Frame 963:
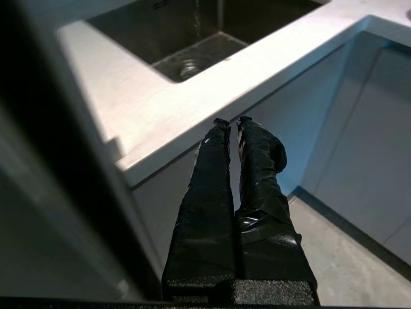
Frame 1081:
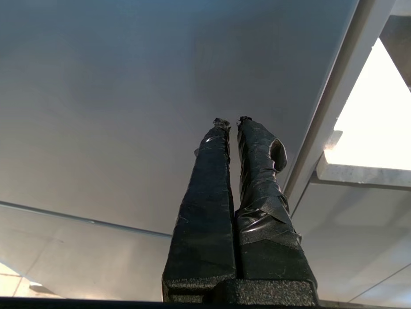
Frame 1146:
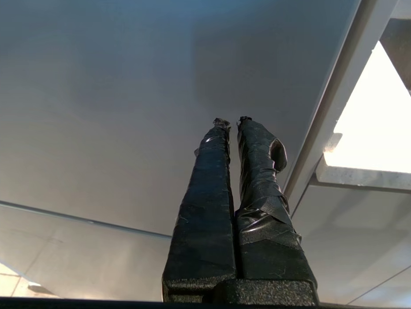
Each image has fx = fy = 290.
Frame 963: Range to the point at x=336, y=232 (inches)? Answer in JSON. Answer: {"result_in": 46.4}
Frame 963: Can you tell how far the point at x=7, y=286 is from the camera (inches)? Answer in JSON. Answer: {"result_in": 8.2}
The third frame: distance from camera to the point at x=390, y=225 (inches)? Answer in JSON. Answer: {"result_in": 20.7}
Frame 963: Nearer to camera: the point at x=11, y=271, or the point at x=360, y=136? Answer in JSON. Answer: {"result": "point at x=11, y=271"}
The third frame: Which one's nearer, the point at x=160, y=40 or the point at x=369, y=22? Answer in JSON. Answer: {"result": "point at x=160, y=40"}
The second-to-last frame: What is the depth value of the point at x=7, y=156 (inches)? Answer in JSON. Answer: {"result_in": 12.4}
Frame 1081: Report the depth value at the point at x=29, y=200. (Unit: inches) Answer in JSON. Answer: {"result_in": 15.4}
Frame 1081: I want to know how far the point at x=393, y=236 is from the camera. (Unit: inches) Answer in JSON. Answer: {"result_in": 22.3}
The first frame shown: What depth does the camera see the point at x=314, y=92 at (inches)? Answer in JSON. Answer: {"result_in": 29.5}
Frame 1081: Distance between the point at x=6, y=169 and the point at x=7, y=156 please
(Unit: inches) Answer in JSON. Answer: {"result_in": 1.3}
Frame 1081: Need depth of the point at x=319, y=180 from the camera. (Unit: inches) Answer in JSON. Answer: {"result_in": 17.3}
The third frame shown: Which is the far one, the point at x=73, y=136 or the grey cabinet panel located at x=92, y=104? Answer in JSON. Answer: {"result": "point at x=73, y=136"}
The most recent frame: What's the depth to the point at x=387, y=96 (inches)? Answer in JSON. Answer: {"result_in": 19.3}
